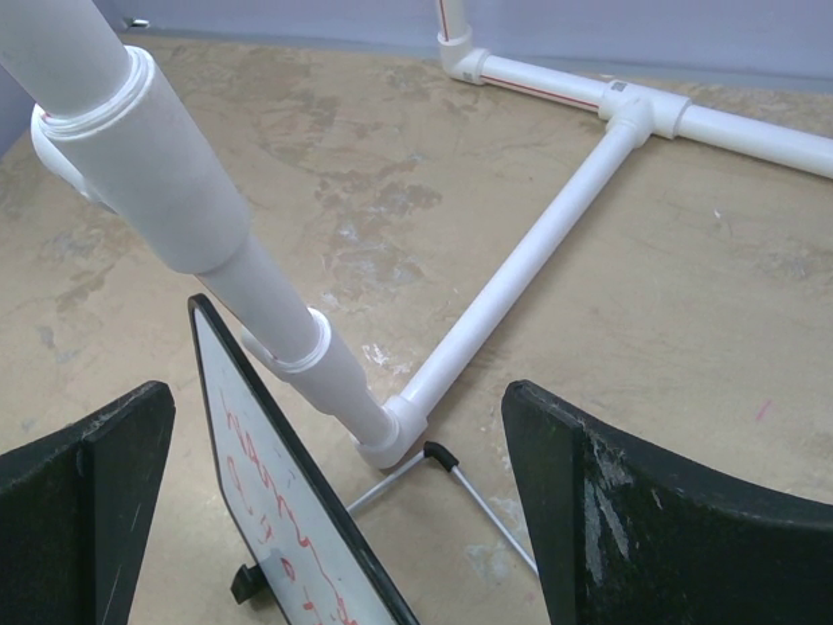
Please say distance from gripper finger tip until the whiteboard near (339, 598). The whiteboard near (339, 598) is 119 millimeters away.
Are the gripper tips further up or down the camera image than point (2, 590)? In the camera image, the gripper tips appear further up.
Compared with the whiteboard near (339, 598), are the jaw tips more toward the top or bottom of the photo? The jaw tips are nearer the top of the photo than the whiteboard near (339, 598).
